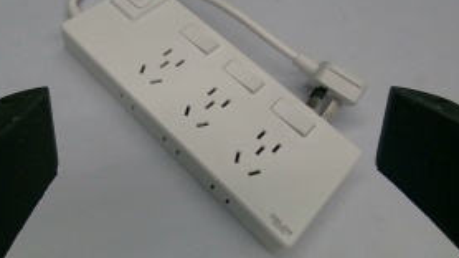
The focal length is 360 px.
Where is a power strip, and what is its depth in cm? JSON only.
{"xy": [207, 119], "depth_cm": 23.3}
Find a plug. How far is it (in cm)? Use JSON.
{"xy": [337, 83], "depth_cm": 25.0}
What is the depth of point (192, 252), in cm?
21.4
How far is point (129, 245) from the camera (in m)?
0.212
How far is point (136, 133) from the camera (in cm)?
25.0
